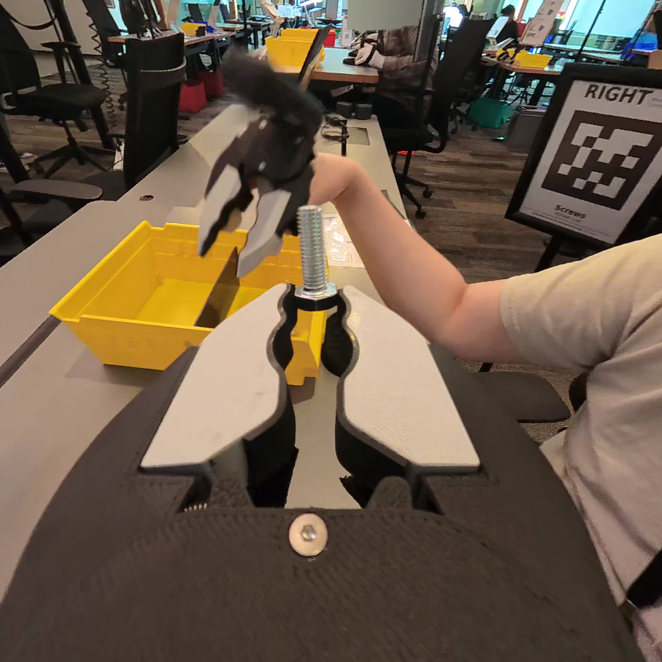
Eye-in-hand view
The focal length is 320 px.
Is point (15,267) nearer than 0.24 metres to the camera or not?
No.
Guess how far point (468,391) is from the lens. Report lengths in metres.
Roughly 0.082 metres.
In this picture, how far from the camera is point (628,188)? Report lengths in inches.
The camera is 24.1 inches from point (628,188).
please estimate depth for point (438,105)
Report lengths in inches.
The camera is 72.5 inches from point (438,105).
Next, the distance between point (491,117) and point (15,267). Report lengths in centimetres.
I get 516.1 centimetres.
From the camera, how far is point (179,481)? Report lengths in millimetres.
Roughly 62 millimetres.
